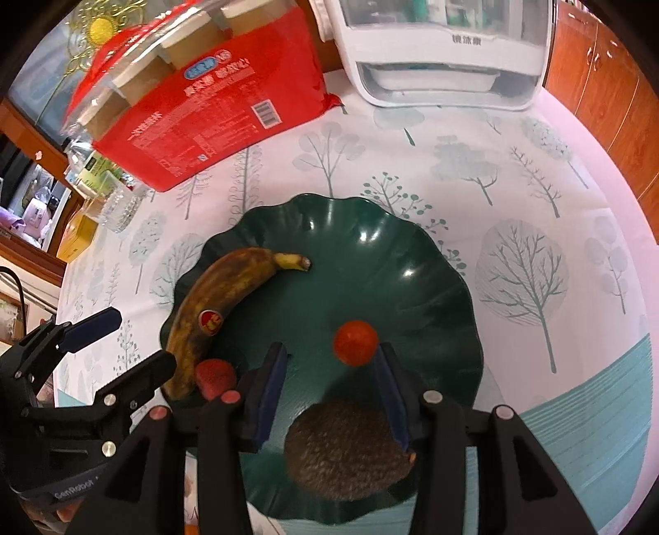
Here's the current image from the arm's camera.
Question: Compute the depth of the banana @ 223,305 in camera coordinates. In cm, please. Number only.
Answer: 17.2

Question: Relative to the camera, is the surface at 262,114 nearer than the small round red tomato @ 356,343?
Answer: no

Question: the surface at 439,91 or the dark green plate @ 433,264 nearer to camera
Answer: dark green plate @ 433,264

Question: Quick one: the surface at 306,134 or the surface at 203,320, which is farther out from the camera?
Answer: surface at 306,134

